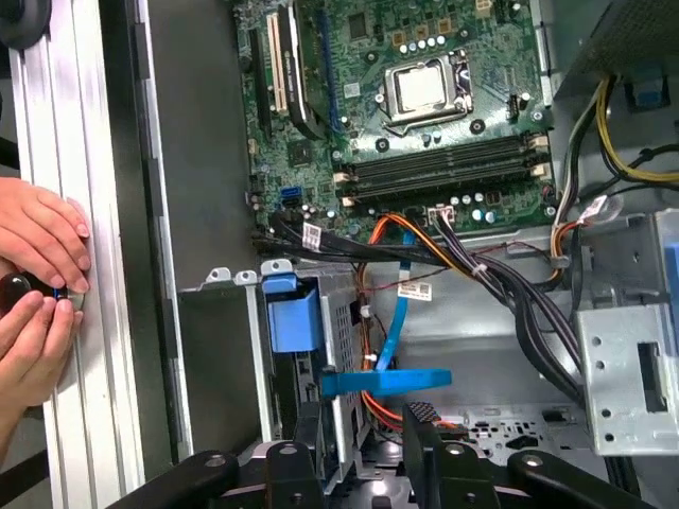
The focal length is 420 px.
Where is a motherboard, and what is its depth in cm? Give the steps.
Pixel: (404, 106)
Endpoints: (247, 123), (549, 107)
Size in pixels = √((549 - 247)² + (123 - 107)²) = 302 px
Physical size ≈ 25.3 cm
Depth = focal length · physical size / size in pixels = 420 · 25.3 / 302 = 35.2 cm
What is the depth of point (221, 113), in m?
0.337
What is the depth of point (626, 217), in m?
0.184
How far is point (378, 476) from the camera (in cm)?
24.7
